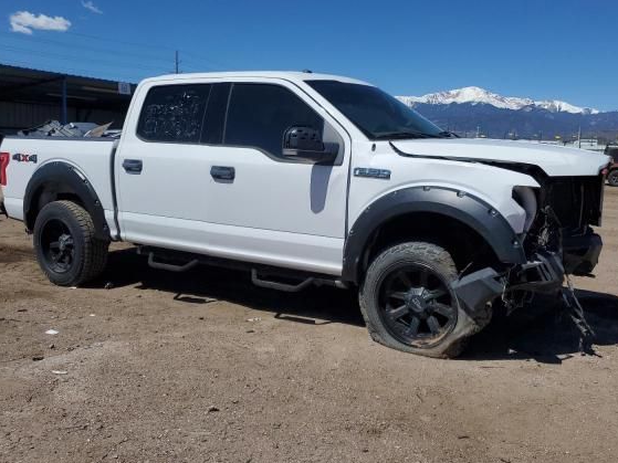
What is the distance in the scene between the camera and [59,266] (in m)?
6.44

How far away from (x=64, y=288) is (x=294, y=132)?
322 cm

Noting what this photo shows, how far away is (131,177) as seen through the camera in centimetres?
572

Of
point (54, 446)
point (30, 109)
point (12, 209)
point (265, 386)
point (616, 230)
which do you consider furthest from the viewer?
point (30, 109)

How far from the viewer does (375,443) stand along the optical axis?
328 centimetres

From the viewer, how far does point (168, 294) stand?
6228 millimetres

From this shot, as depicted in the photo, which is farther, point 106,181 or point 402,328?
point 106,181

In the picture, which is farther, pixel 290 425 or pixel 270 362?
pixel 270 362

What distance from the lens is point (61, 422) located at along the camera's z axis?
343 cm

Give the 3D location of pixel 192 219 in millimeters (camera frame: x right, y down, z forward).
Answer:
(-984, -103, 5400)

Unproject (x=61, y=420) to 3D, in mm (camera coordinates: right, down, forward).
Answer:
(-1337, 1021, 3455)

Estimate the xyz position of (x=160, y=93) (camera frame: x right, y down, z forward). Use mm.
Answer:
(-1345, -1256, 5783)

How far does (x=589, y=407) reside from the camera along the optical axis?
3.72 meters

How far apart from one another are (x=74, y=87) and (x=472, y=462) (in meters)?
30.0

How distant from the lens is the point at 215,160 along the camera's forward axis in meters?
5.21

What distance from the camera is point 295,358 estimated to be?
4.46 meters

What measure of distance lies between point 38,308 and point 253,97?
264 cm

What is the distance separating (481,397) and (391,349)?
2.87ft

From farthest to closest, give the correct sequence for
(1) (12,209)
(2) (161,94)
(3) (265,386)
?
(1) (12,209)
(2) (161,94)
(3) (265,386)

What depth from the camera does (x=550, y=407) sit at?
147 inches

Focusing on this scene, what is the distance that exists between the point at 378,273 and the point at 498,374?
1.05 meters

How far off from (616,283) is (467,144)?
3.55m

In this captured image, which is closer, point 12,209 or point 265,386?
point 265,386
